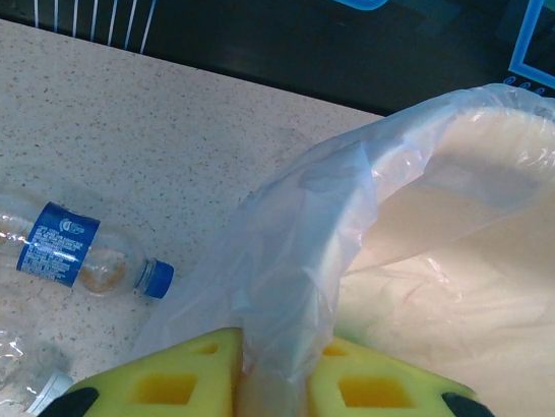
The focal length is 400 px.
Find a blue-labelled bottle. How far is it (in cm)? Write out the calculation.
Pixel: (60, 251)
Endpoints: (54, 281), (74, 213)
Apparent size = √((74 - 54)² + (281 - 213)²) = 71 px
True size ≈ 5.2 cm
Depth = focal length × true size / apparent size = 400 × 5.2 / 71 = 29.3 cm
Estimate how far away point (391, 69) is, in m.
0.543
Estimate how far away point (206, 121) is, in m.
0.466
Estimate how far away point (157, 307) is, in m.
0.344
